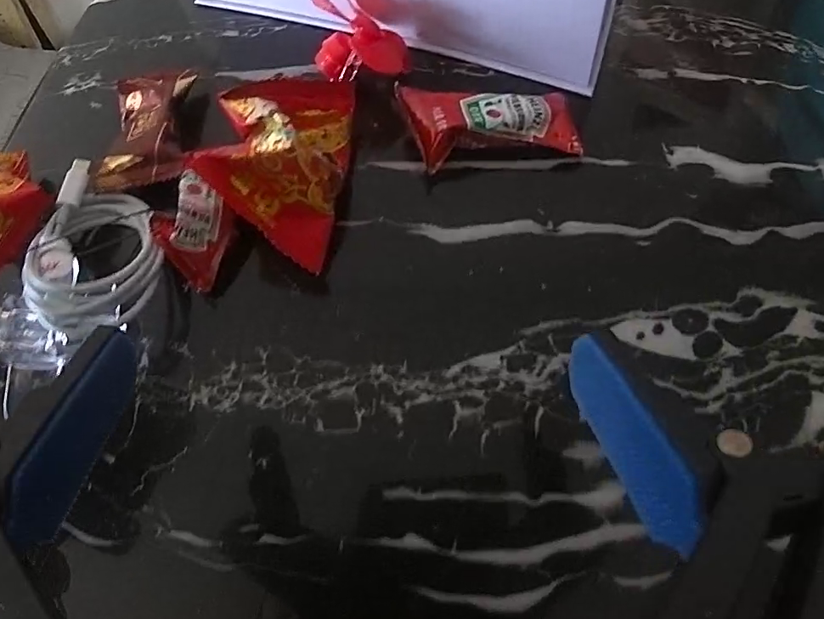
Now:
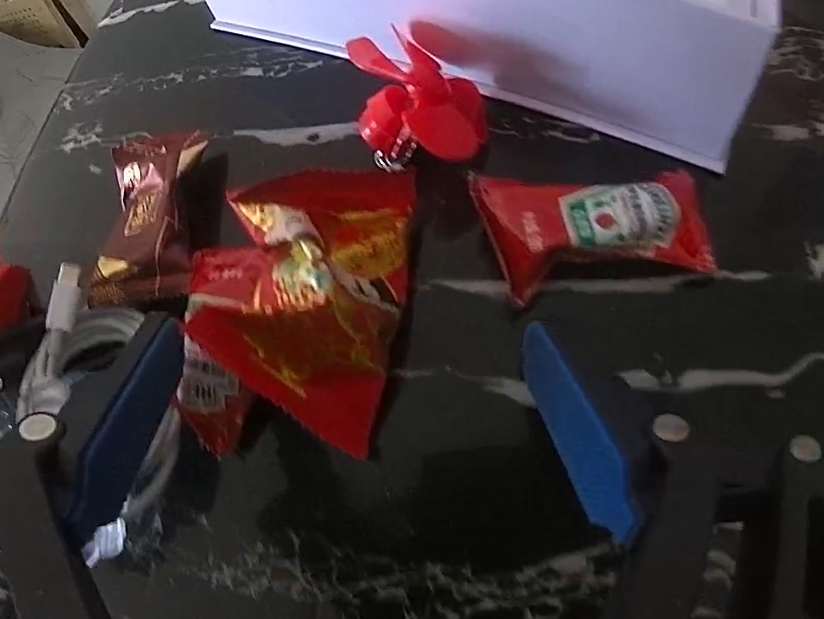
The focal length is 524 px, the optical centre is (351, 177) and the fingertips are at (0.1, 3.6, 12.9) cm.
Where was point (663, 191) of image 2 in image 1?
[538, 98]
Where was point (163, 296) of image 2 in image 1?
[158, 179]
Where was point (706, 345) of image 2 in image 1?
[580, 206]
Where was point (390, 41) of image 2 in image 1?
out of view
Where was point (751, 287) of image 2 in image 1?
[615, 170]
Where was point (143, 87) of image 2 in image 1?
[136, 46]
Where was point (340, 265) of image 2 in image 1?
[301, 138]
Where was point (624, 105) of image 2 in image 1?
[510, 46]
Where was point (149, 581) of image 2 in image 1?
[134, 413]
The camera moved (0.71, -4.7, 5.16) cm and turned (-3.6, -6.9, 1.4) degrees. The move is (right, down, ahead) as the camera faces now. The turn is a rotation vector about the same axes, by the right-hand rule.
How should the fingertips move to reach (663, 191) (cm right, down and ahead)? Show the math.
Same point in image 1: (538, 98)
Lens distortion: significant, but it mostly cancels in the depth
Without the rotation = (538, 98) rotated by (3.6, 6.9, -1.4) degrees = (613, 53)
Shift in y = 53 - 191 = -138 px
Pixels from centre = 53 - 177 = -124 px
Depth = (focal length × move down - pixels from centre × move ahead) / shift = (524 × (-4.7) - (-124) × 5.16) / (-138) = (-2462.8 - (-639.84)) / (-138) = -1822.96 / (-138) = 13.2 cm
Right of the camera ≈ 9.0 cm
Down from the camera ≈ 0.4 cm
From the fingertips = (right, down, depth) - fingertips = (9.0, 0.4, 13.2) - (0.1, 3.6, 12.9) = (8.9, -3.2, 0.3) cm
Would the fingertips close on that exact spot? no
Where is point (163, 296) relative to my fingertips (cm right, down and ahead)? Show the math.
Same point in image 1: (158, 179)
Lens distortion: small
Without the rotation = (158, 179) rotated by (3.6, 6.9, -1.4) degrees = (226, 150)
Shift in y = 150 - 296 = -146 px
Pixels from centre = 150 - 177 = -27 px
Depth = (focal length × move down - pixels from centre × move ahead) / shift = (524 × (-4.7) - (-27) × 5.16) / (-146) = (-2462.8 - (-139.32)) / (-146) = -2323.48 / (-146) = 15.9 cm
Right of the camera ≈ -6.1 cm
Down from the camera ≈ 3.9 cm
From the fingertips = (right, down, depth) - fingertips = (-6.1, 3.9, 15.9) - (0.1, 3.6, 12.9) = (-6.2, 0.3, 3.0) cm
Would the fingertips close on that exact spot? no
